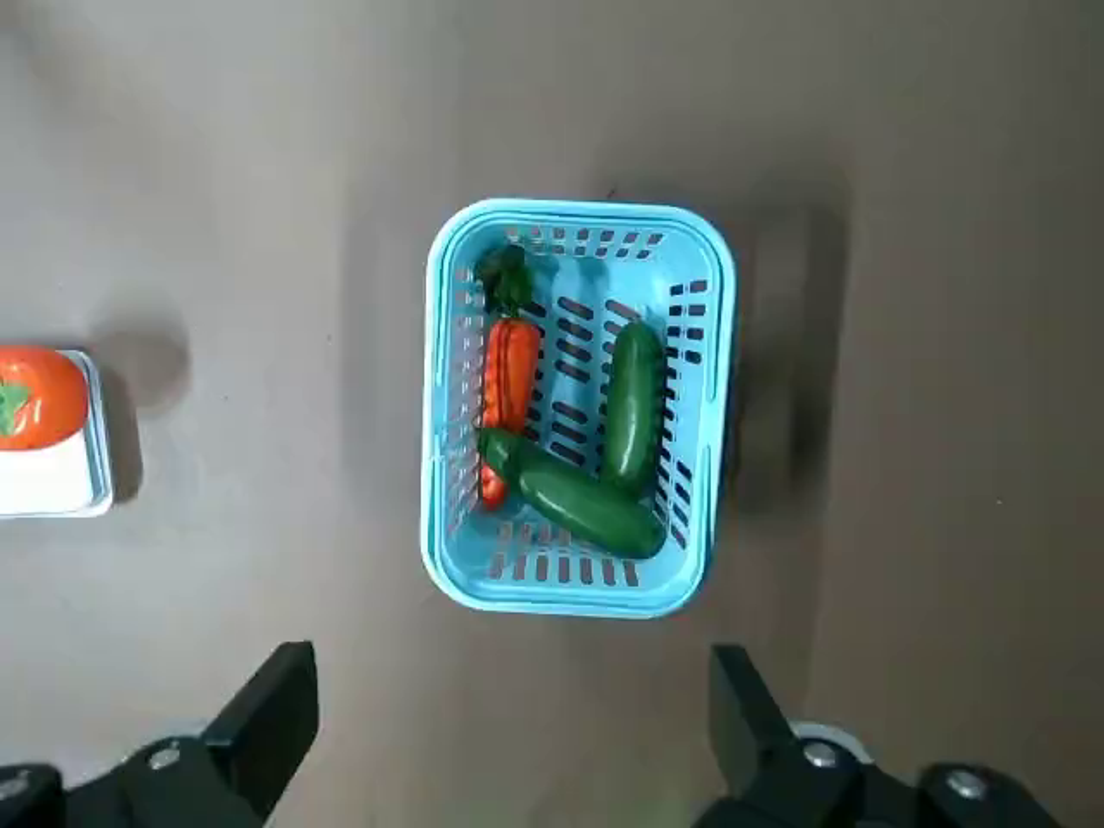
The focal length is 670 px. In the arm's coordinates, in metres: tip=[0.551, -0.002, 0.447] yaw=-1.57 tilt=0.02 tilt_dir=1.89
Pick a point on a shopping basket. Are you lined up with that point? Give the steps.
Shopping basket: at (577, 580)
Going straight down, the gripper lands at: (555, 417)
Gap right in the picture ≈ 0.017 m
Gap up in the picture ≈ -0.102 m
Picture right, in the arm's axes = (cos(yaw), sin(yaw)) = (cos(-1.57), sin(-1.57)) = (0.001, -1.000)
Picture up, in the arm's axes = (-sin(yaw), cos(yaw)) = (1.000, 0.001)
Move = gap right · picture right + gap up · picture up = 0.017 · (0.001, -1.000) + (-0.102) · (1.000, 0.001) = (-0.102, -0.017) m
Target = tip + move = (0.551, -0.002) + (-0.102, -0.017) = (0.449, -0.019) m
Length of the move = √((-0.102)² + (-0.017)²) = 0.103 m
Lined up (within 0.02 m)? 0.103 ≥ 0.02, so no
